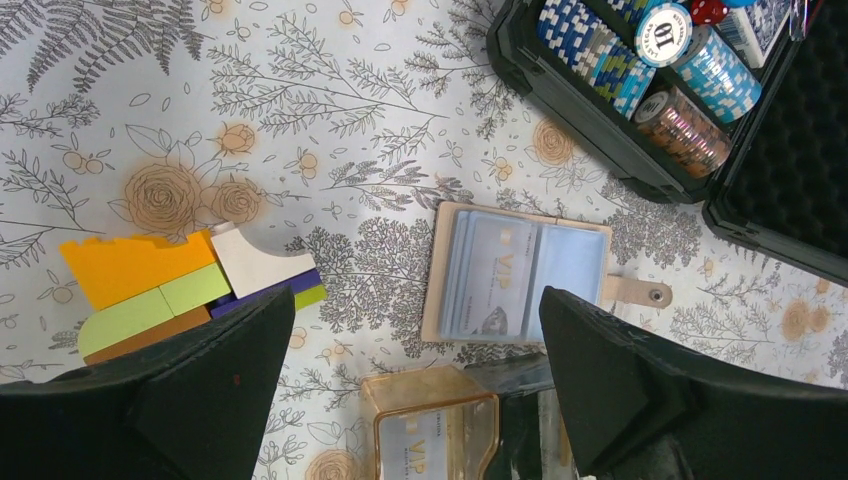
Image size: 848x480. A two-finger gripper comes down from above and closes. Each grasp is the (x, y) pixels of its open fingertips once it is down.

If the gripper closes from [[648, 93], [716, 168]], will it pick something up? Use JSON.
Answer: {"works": true}

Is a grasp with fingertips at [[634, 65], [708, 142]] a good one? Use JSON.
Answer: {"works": false, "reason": "finger_hits_object"}

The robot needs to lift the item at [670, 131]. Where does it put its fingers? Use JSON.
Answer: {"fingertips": [[678, 179], [717, 113]]}

